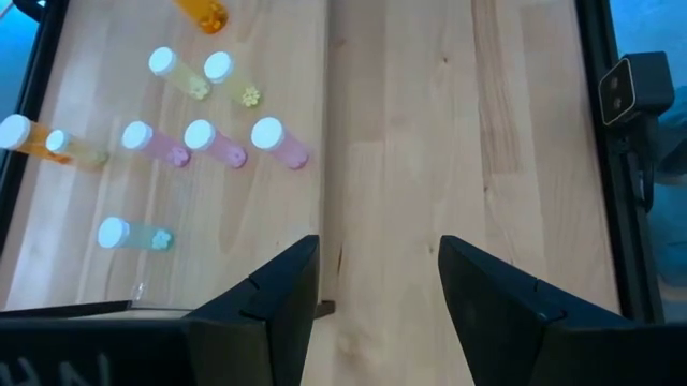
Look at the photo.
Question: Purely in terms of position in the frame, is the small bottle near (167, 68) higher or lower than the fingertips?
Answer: higher

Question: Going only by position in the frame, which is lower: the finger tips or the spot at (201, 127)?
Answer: the finger tips

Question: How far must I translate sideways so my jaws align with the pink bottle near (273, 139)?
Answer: left by 6.8 centimeters

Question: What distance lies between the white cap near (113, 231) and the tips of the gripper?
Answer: 27.5 centimeters

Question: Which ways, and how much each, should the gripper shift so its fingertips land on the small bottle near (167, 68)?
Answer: left by 17.9 centimeters, up by 5.8 centimeters, forward by 24.8 centimeters

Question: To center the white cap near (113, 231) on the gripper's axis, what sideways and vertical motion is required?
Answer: left by 20.7 centimeters, down by 7.1 centimeters

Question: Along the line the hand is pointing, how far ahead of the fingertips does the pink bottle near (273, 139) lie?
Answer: 17.3 centimeters

